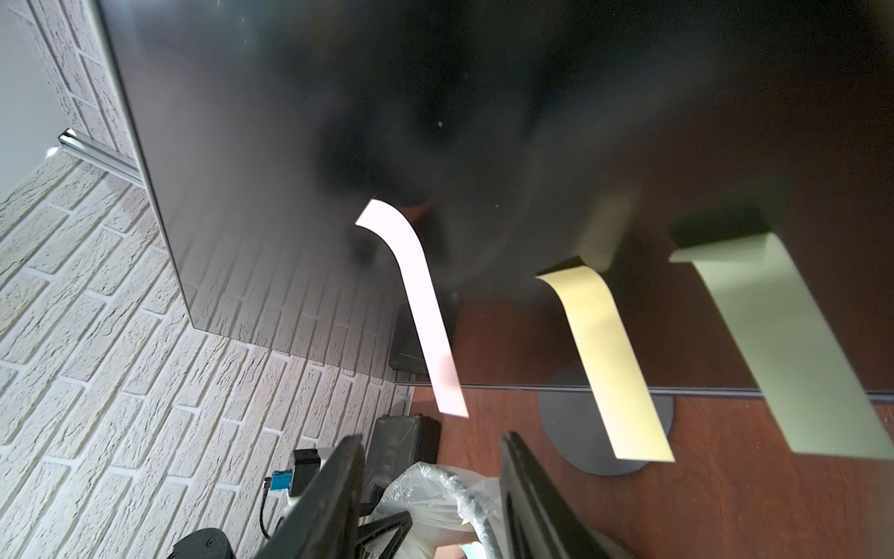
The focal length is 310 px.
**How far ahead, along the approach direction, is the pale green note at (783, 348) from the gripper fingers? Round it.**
1 centimeter

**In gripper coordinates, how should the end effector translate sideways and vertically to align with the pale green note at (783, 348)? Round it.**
10 centimeters right / 3 centimeters up

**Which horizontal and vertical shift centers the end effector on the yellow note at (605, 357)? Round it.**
7 centimeters right / 1 centimeter up

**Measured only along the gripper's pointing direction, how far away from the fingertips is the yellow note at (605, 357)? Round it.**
3 centimeters

